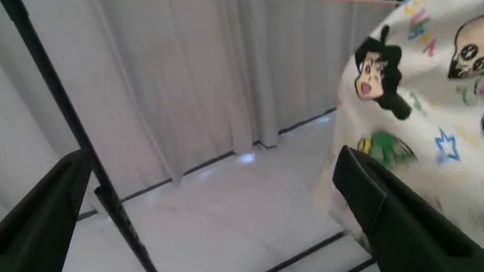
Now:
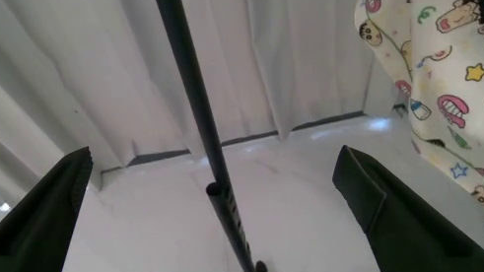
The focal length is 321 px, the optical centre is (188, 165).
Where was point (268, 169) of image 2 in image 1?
[169, 210]
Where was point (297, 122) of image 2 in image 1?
[185, 169]
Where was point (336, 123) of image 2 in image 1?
[216, 164]
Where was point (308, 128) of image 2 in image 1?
[194, 171]
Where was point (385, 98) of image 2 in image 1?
[245, 138]
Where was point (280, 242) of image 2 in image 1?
[188, 267]
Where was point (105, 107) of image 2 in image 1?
[9, 181]
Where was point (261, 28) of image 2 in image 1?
[138, 96]
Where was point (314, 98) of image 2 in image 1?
[194, 146]
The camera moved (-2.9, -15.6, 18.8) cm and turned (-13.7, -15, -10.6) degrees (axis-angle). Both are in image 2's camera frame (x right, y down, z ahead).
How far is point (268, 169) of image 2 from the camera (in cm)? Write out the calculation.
Same point in image 1: (169, 210)
Lens distortion: small
With the camera's turn undone = (169, 210) rotated by (13.7, 15, 10.6) degrees = (253, 137)
Disparity in y = 137 - 169 = -32 px
Pixels from centre = 137 - 165 = -28 px
Depth = (focal length * move down - pixels from centre * move ahead) / disparity = (321 * (-15.6) - (-28) * 18.8) / (-32) = (-5007.6 - (-526.4)) / (-32) = -4481.2 / (-32) = 140.0 cm
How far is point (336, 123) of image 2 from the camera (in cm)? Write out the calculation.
Same point in image 1: (216, 164)
Lens distortion: small
With the camera's turn undone = (216, 164) rotated by (13.7, 15, 10.6) degrees = (314, 97)
Disparity in y = 97 - 123 = -26 px
Pixels from centre = 97 - 165 = -68 px
Depth = (focal length * move down - pixels from centre * move ahead) / disparity = (321 * (-15.6) - (-68) * 18.8) / (-26) = (-5007.6 - (-1278.4)) / (-26) = -3729.2 / (-26) = 143.4 cm
